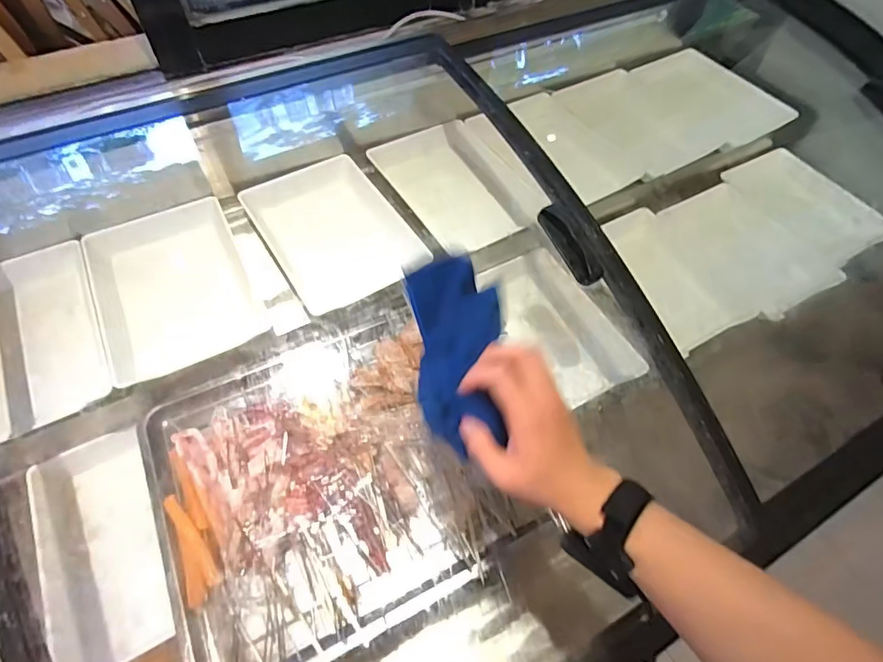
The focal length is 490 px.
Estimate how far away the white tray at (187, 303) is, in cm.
70.5
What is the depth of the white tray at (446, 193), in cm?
84.0
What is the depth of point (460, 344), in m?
0.402
